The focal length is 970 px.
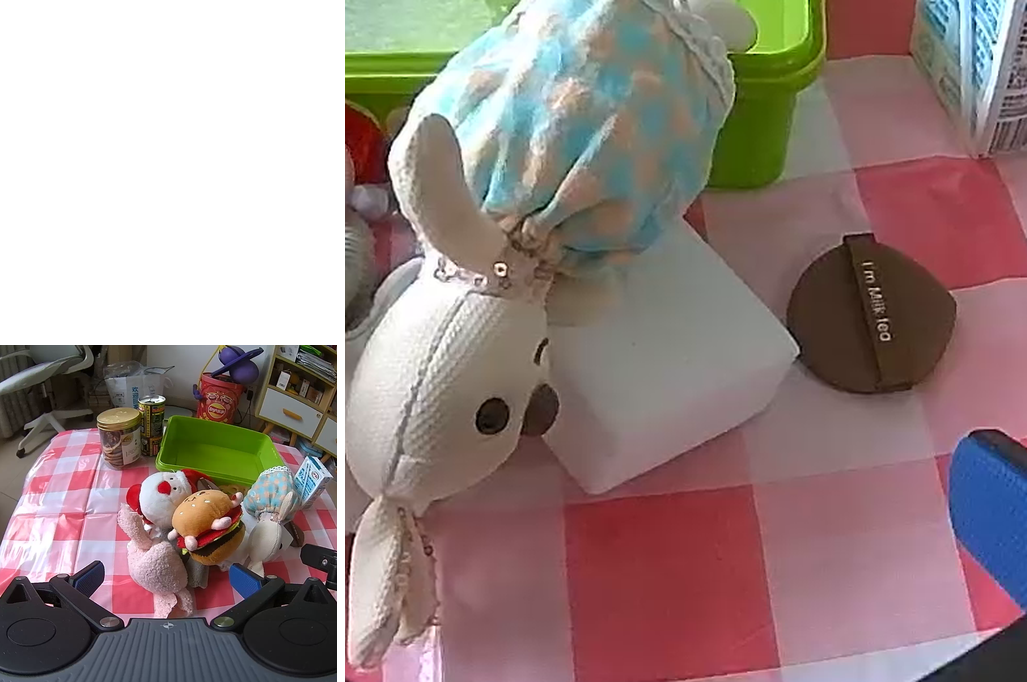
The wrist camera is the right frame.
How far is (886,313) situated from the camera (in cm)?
29.9

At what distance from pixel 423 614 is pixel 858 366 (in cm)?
14.6

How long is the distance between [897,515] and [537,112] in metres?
0.152

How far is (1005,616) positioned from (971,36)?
192mm

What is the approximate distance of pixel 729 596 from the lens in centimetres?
26.4

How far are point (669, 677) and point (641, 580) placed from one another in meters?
0.029

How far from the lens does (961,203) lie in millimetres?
330

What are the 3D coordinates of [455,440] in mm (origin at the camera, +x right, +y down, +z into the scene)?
(-50, 22, 209)

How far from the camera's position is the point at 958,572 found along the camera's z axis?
264 millimetres

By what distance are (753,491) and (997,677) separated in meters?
0.214

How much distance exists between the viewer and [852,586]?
264mm

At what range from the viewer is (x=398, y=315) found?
21.5 centimetres

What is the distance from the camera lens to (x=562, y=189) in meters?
0.211

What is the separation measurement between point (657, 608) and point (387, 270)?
0.425 ft

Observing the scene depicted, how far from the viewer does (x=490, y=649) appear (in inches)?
10.10

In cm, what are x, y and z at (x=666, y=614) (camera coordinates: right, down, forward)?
(-0.5, 7.5, 26.1)

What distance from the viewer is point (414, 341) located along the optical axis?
0.679ft

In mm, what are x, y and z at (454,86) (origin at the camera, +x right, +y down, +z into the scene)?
(-56, -61, 225)
